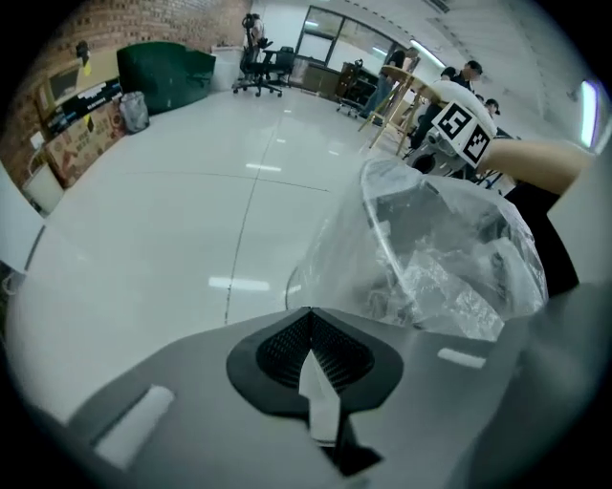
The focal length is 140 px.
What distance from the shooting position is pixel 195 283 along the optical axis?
0.28 m

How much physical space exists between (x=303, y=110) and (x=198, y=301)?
6.314 ft

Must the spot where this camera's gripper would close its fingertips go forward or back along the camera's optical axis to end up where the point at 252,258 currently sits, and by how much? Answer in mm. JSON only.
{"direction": "forward", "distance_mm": 238}

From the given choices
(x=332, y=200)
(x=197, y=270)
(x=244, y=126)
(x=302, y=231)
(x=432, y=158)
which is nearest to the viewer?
(x=432, y=158)

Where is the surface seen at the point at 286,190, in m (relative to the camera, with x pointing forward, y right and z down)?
(0.508, -0.079, -0.180)

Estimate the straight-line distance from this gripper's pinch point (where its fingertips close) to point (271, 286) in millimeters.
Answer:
243

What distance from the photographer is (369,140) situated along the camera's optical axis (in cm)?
127.1

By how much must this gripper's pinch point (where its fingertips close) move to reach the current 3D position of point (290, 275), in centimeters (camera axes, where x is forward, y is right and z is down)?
(24.2, -5.2, 3.7)

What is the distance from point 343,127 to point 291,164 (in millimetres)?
1164

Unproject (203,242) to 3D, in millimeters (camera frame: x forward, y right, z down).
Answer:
(328, -273, 7)

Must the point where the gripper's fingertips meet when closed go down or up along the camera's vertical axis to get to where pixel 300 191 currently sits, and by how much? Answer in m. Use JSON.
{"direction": "up", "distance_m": 0.235}

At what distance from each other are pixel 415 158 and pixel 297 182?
16.26 inches

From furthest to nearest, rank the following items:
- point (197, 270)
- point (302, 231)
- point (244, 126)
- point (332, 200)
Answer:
point (244, 126) → point (332, 200) → point (302, 231) → point (197, 270)

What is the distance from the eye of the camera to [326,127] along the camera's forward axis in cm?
109.3

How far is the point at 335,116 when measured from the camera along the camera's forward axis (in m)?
1.50

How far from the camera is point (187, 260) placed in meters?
0.29

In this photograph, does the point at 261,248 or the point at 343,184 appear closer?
the point at 261,248

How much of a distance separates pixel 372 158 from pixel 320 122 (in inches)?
24.96

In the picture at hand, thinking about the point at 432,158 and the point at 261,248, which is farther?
the point at 261,248

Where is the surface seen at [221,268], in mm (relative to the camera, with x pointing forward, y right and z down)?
(311, -206, 70)

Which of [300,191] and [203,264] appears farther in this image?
[300,191]

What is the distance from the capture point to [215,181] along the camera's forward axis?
441 mm

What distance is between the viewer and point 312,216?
18.72 inches

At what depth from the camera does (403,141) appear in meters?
1.21

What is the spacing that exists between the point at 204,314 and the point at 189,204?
328 mm

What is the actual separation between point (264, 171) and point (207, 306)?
50.3 centimetres

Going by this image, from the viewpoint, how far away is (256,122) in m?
0.80
